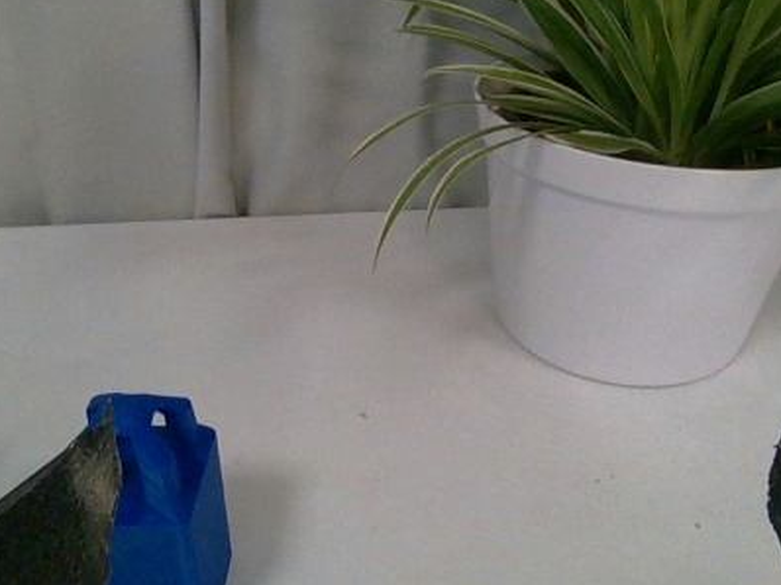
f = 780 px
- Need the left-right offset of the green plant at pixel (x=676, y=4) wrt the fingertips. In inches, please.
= 4.9 to the right
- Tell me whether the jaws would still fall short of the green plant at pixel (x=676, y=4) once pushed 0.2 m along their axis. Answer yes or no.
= Yes.
